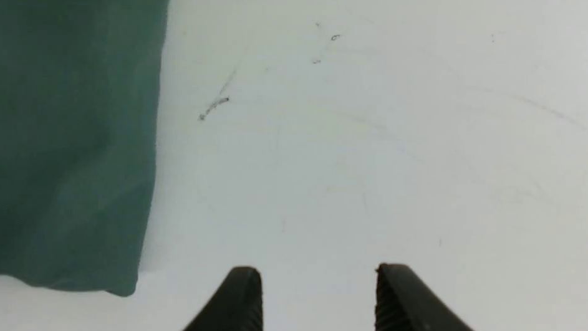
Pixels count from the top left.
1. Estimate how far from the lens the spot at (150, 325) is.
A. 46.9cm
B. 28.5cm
B
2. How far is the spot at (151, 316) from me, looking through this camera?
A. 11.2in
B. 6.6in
A
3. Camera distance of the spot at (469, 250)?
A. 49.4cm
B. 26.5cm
B
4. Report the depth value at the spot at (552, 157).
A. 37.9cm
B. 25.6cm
B
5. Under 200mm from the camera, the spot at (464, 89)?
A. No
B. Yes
A
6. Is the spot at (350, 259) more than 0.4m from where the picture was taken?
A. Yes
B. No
B
